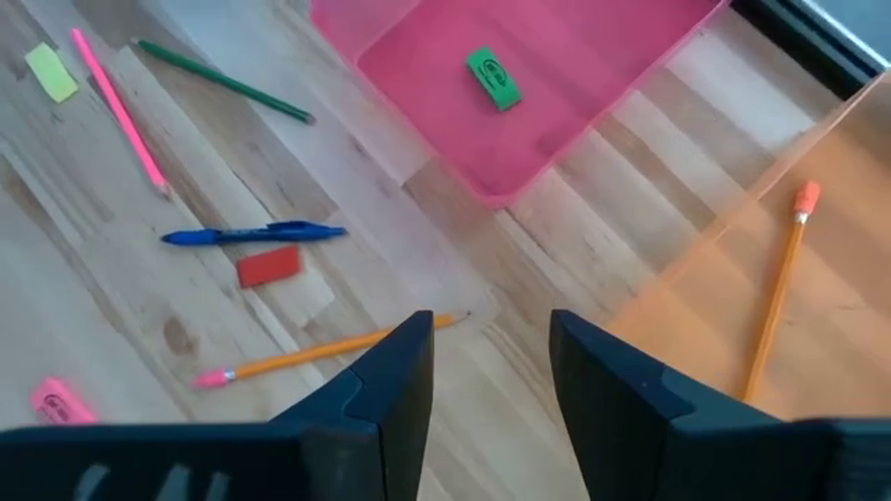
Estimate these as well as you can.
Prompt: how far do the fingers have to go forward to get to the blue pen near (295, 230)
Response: About 8.7 inches, forward only.

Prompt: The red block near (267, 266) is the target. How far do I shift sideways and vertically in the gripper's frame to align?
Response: The gripper should go 5.8 inches left and 2.8 inches down.

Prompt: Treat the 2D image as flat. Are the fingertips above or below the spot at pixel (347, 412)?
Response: In the 2D image, the fingertips are above the spot at pixel (347, 412).

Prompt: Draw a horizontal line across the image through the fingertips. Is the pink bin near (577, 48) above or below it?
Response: In the image, the pink bin near (577, 48) is above the fingertips.

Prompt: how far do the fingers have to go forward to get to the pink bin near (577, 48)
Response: About 11.0 inches, forward only.

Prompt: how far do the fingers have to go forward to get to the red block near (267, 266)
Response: About 8.3 inches, forward only.

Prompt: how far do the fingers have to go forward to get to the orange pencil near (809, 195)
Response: About 8.0 inches, forward only.

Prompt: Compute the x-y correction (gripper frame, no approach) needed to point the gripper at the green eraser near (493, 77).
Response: Go 0.7 inches right and 2.4 inches up.

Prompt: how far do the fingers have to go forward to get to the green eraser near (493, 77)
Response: About 10.4 inches, forward only.

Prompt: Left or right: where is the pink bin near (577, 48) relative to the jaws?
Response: right

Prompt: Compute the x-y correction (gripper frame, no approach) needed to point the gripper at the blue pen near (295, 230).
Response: In the end effector's frame, pointing the fingers straight at the blue pen near (295, 230) calls for a shift of 5.0 inches left and 1.8 inches down.

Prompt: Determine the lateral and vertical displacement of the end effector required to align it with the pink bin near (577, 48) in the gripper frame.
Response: To center the pink bin near (577, 48) on the tool axis, the gripper moves 3.2 inches right and 3.2 inches up.

